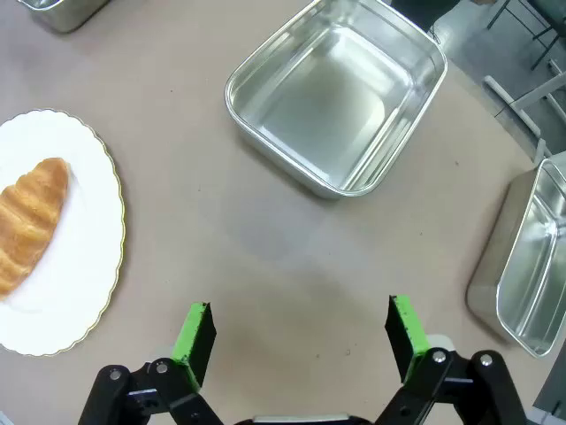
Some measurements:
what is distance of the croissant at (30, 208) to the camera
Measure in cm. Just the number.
19.7
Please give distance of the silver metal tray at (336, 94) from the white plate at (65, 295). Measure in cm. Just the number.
29.5
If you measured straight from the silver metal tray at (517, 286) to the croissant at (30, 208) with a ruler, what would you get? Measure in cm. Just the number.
47.5
